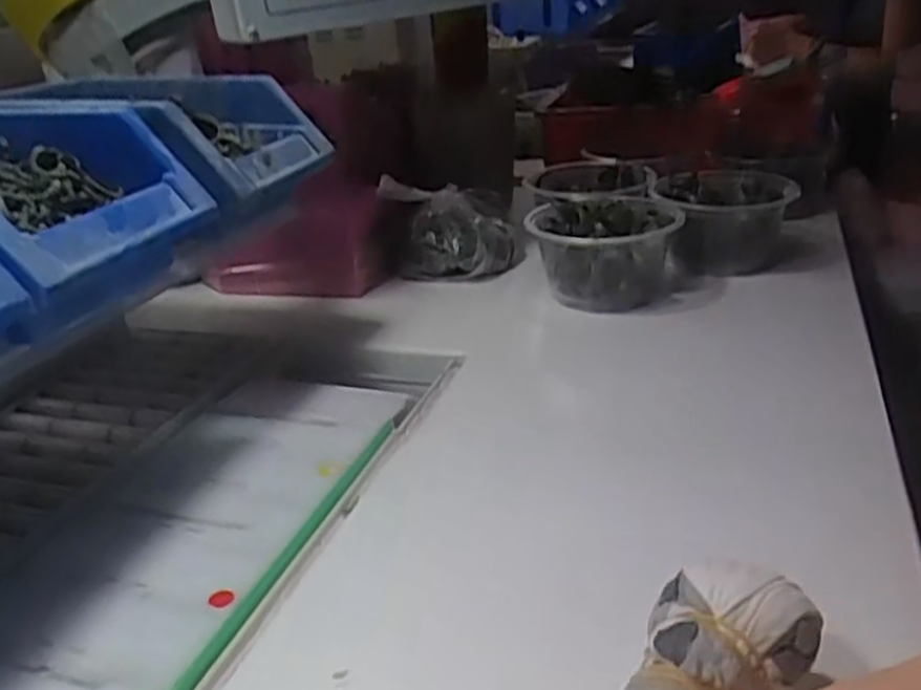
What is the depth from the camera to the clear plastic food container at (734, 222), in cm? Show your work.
Edge pixels: (650, 192), (801, 192)
Physical span parallel to the image plane ≈ 12.5 cm
Span in pixels = 801 - 650 = 151 px
Focal length ≈ 820 px
Depth = focal length · physical span / span in pixels = 820 · 12.5 / 151 = 67.9 cm
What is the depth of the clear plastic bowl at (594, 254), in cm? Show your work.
Edge pixels: (523, 221), (685, 221)
Physical span parallel to the image plane ≈ 12.5 cm
Span in pixels = 685 - 523 = 162 px
Depth = focal length · physical span / span in pixels = 820 · 12.5 / 162 = 63.3 cm
